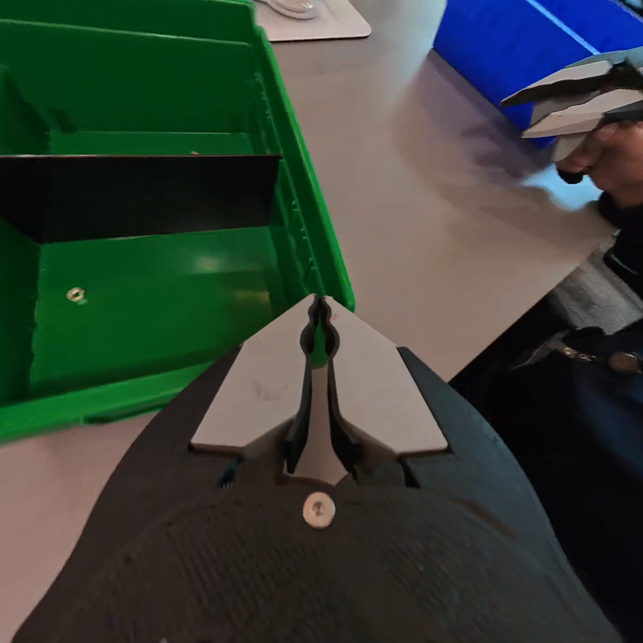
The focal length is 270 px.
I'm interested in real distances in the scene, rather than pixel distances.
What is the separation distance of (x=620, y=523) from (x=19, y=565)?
1.485 feet

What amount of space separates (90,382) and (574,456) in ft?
1.48

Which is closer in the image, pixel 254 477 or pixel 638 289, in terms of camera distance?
pixel 254 477

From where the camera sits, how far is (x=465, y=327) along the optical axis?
267mm

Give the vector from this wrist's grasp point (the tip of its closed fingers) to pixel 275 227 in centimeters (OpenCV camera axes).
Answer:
(-4.1, -7.0, 9.0)

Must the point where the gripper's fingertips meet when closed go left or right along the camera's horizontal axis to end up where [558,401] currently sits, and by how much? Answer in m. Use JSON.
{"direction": "right", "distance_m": 0.281}

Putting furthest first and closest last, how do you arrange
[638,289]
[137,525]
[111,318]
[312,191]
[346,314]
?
[638,289]
[111,318]
[312,191]
[346,314]
[137,525]

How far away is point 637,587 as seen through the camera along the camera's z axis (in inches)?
9.29

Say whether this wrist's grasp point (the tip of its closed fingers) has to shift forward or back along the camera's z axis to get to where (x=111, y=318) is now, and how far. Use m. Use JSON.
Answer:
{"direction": "forward", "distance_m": 0.052}

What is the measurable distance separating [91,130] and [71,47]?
6.2 cm

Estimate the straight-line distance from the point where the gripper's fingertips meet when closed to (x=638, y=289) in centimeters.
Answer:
62.2

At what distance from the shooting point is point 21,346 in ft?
0.58

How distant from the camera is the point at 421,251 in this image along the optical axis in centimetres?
29.4

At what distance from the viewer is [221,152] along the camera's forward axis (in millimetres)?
284

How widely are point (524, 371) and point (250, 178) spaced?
417 mm

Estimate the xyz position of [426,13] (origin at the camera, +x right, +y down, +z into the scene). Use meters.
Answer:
(0.199, -0.584, 0.511)

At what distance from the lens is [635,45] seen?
0.41 metres

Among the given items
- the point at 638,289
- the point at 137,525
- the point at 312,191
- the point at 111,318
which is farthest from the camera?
the point at 638,289

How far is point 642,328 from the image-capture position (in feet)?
1.17

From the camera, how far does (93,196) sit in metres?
0.18

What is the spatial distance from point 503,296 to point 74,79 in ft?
1.44

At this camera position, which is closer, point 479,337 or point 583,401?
point 479,337

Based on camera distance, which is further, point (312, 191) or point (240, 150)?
point (240, 150)

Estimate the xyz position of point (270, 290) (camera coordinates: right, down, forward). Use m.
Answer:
(-0.045, -0.027, 0.239)

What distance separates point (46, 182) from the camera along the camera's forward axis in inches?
6.57

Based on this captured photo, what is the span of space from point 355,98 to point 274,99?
0.23 metres

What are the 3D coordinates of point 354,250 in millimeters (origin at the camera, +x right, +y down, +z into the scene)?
(33, -73, 276)
